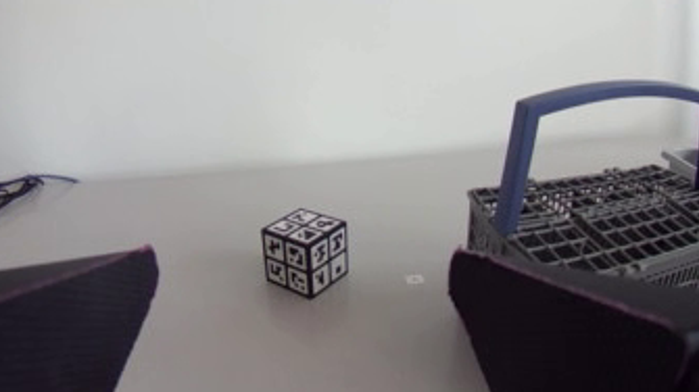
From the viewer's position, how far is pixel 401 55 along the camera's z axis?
77.9 cm

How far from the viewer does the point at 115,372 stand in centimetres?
8.0

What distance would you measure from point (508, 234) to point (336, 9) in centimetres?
55.7

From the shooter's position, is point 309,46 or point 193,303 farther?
point 309,46

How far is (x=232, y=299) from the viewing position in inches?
17.60

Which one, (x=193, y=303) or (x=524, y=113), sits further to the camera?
(x=193, y=303)

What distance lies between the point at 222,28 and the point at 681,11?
1.008 meters

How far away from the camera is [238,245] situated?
1.797 ft

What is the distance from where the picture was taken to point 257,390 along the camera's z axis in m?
0.334

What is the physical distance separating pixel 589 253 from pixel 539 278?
237 mm

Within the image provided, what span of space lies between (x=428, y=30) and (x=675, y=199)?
1.793ft

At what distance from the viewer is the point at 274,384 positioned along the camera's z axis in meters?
0.341

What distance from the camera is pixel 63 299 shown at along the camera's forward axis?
65 millimetres

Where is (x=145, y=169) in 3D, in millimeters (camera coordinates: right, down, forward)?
(-359, -41, 777)

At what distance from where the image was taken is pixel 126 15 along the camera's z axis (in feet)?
2.199

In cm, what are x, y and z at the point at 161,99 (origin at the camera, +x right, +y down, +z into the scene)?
(-31.4, -15.9, 73.5)

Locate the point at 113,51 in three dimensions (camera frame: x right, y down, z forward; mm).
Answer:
(-390, -236, 688)

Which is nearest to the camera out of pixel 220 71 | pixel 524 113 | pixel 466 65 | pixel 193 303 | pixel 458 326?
pixel 524 113

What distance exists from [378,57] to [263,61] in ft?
0.635

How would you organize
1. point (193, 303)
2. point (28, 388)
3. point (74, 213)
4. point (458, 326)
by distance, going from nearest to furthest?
point (28, 388) < point (458, 326) < point (193, 303) < point (74, 213)

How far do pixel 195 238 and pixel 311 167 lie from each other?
28.7 centimetres

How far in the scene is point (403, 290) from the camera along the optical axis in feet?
1.503

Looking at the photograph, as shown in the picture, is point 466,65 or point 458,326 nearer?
point 458,326
